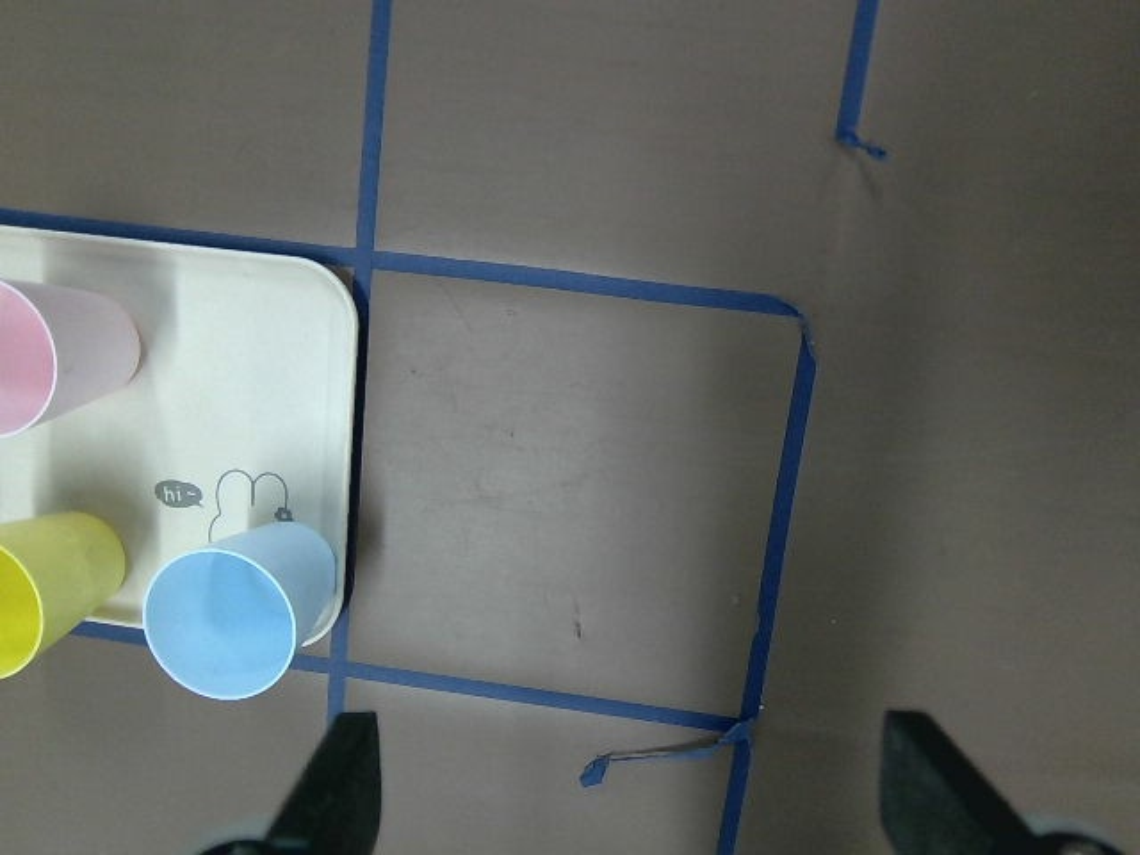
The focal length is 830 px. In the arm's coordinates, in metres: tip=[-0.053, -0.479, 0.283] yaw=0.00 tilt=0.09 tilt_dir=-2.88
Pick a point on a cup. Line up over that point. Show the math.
Cup: pixel (236, 604)
Going straight down, the gripper lands at: (646, 463)
Gap right in the picture ~ -0.227 m
Gap up in the picture ~ -0.076 m
Picture right, in the arm's axes = (cos(yaw), sin(yaw)) = (cos(0.00), sin(0.00)) = (1.000, 0.000)
Picture up, in the arm's axes = (-sin(yaw), cos(yaw)) = (0.000, 1.000)
Move = gap right * picture right + gap up * picture up = -0.227 * (1.000, 0.000) + (-0.076) * (0.000, 1.000) = (-0.227, -0.076) m
Goal = tip + move = (-0.053, -0.479) + (-0.227, -0.076) = (-0.280, -0.555) m
Distance to move = sqrt((-0.227)**2 + (-0.076)**2) = 0.239 m
Already lined up (within 0.02 m)? 0.239 >= 0.02, so no
